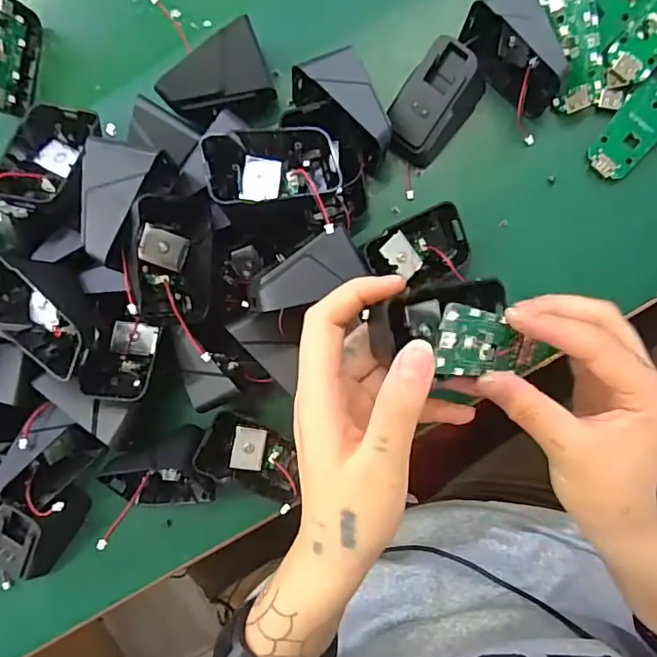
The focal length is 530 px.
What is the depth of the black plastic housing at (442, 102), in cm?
32.3
